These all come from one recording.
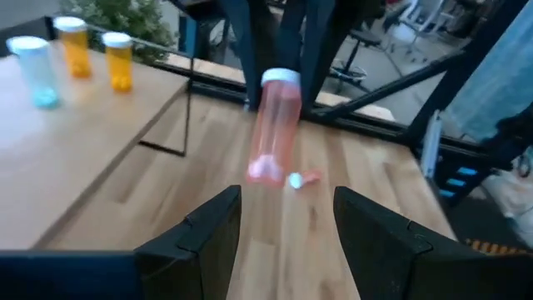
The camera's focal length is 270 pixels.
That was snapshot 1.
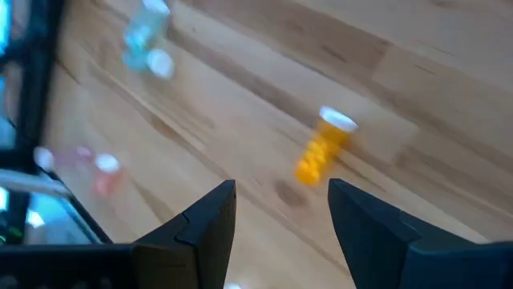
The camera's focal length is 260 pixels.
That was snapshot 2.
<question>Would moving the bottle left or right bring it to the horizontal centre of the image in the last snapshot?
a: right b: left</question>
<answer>b</answer>
